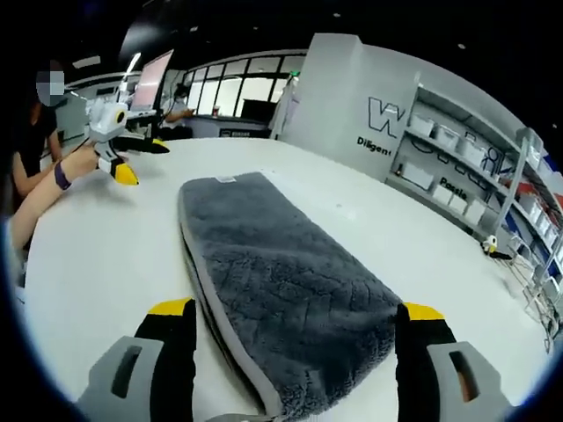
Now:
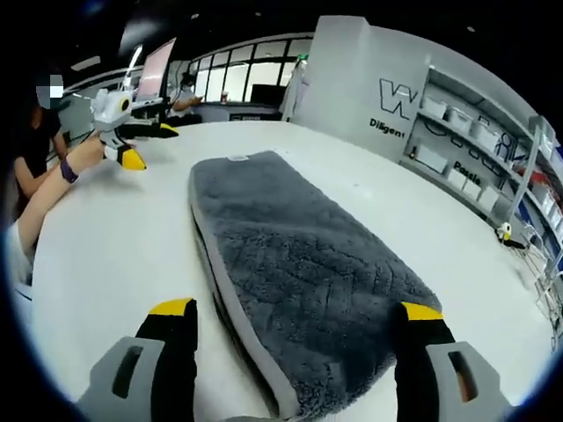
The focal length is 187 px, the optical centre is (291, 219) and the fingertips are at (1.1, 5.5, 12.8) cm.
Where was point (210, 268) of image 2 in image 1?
[200, 287]
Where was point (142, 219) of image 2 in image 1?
[133, 233]
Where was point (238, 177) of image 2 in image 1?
[226, 199]
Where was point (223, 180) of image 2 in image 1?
[211, 201]
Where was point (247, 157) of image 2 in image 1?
[234, 179]
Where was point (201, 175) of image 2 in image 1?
[190, 195]
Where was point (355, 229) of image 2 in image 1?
[336, 252]
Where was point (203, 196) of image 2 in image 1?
[192, 216]
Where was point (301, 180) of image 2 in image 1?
[286, 203]
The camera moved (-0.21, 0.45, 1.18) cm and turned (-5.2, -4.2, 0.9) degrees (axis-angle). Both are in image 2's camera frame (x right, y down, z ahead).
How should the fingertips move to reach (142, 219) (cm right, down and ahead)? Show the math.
In image 1: (133, 233)
Lens distortion: too large to triangulate
Depth by eye: about 17.4 cm
Right of the camera: about -18.4 cm
Down from the camera: about 0.0 cm
Offset = (right, down, depth) - fingertips = (-18.4, 0.0, 17.4) - (1.1, 5.5, 12.8) = (-19.5, -5.5, 4.6) cm
If I closed now, would that point be between the fingertips? no
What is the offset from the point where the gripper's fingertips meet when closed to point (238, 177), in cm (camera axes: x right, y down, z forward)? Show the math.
In image 1: (226, 199)
Lens distortion: small
Without the rotation = (226, 199) rotated by (5.2, 4.2, -0.9) degrees = (240, 183)
Shift in y = 183 - 177 = 6 px, too small to triangulate
Depth by eye: about 23.7 cm
Right of the camera: about -7.1 cm
Down from the camera: about -5.7 cm
Offset = (right, down, depth) - fingertips = (-7.1, -5.7, 23.7) - (1.1, 5.5, 12.8) = (-8.2, -11.2, 10.9) cm
If I closed now, would that point be between the fingertips? no
